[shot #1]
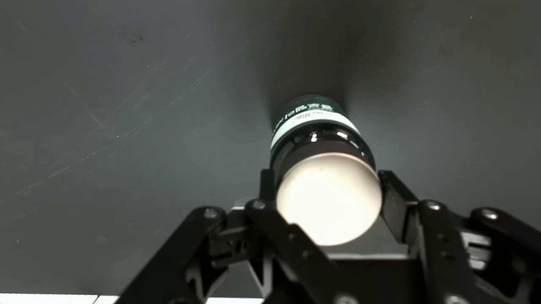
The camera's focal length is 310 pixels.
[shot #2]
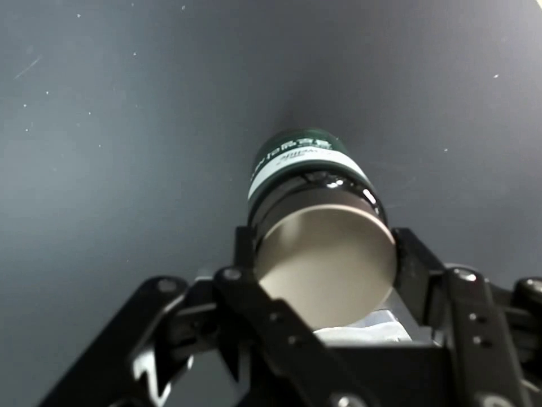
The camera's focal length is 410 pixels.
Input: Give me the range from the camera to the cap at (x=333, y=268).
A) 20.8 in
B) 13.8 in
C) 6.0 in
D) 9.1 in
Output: C
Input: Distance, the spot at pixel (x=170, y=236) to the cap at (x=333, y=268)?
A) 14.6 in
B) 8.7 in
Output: B
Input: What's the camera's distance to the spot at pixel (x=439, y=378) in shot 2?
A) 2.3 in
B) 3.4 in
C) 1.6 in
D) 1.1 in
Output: B
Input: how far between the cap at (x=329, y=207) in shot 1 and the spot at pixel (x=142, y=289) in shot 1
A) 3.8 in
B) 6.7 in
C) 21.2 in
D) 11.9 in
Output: A
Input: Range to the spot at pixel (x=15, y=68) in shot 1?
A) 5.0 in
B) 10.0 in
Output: B
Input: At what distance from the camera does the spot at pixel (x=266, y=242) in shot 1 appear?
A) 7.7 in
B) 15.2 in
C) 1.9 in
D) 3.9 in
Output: D
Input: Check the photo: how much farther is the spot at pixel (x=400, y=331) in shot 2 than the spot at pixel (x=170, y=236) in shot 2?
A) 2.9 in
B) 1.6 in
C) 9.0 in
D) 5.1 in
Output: A
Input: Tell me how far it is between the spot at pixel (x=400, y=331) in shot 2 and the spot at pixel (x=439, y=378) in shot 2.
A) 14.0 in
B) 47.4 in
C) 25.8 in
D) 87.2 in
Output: A
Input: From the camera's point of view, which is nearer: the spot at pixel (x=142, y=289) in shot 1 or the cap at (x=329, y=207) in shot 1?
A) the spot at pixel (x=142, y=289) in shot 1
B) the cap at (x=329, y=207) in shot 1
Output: A
